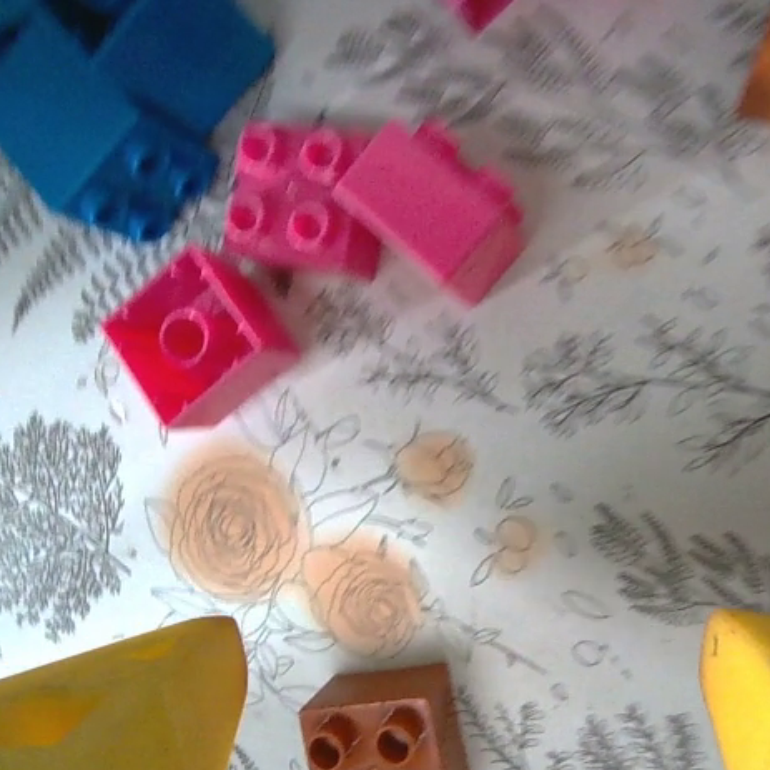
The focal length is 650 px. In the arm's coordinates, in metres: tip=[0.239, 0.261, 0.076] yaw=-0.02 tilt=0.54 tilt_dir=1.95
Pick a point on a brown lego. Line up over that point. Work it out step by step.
Brown lego: pixel (381, 732)
Where the gripper would land: (529, 560)
Offset right in the picture ≈ -0.030 m
Offset up in the picture ≈ -0.035 m
Picture right, in the arm's axes = (cos(yaw), sin(yaw)) = (cos(-0.02), sin(-0.02)) = (1.000, -0.020)
Picture up, in the arm's axes = (-sin(yaw), cos(yaw)) = (0.020, 1.000)
Move = offset right × picture right + offset up × picture up = -0.030 × (1.000, -0.020) + (-0.035) × (0.020, 1.000) = (-0.031, -0.034) m
Target = tip + move = (0.239, 0.261) + (-0.031, -0.034) = (0.208, 0.227) m
Length of the move = √((-0.031)² + (-0.034)²) = 0.046 m
Already lined up (within 0.02 m)? 0.046 ≥ 0.02, so no
